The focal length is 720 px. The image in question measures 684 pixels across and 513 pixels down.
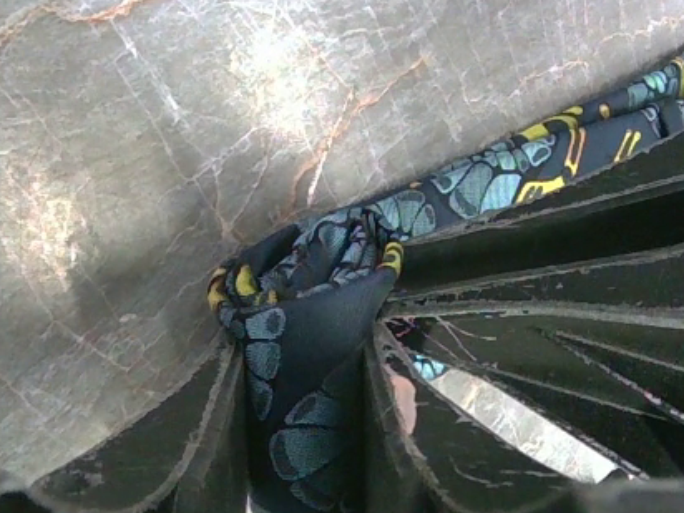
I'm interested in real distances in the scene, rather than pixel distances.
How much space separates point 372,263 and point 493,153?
8.9 cm

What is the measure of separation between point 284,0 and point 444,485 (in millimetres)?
133

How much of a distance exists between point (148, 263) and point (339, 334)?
0.167 ft

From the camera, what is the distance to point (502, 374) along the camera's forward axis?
0.160m

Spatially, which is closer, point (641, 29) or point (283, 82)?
point (283, 82)

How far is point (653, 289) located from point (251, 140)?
0.092 metres

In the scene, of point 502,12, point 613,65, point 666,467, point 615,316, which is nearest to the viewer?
point 615,316

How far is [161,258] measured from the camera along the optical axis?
0.155m

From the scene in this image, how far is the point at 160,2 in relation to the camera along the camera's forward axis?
150 mm

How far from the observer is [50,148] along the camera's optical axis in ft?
0.453

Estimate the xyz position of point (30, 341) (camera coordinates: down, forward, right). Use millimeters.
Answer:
(17, 138, -61)

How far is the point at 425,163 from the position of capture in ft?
0.675

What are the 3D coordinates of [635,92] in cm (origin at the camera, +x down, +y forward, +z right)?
(-6.1, 26.8, 10.8)

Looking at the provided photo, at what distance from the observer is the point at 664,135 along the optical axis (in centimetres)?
27.7

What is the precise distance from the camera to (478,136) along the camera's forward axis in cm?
22.0

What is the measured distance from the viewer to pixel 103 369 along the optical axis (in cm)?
14.8

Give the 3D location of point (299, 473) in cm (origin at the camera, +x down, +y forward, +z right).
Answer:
(3.8, 12.4, -0.7)

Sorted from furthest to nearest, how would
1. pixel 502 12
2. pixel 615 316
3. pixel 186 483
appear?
pixel 502 12 → pixel 615 316 → pixel 186 483

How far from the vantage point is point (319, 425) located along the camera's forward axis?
4.84 inches

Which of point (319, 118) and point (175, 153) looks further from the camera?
point (319, 118)

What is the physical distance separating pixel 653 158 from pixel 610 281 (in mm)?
29

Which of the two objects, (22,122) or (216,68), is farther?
(216,68)

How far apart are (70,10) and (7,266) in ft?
0.169
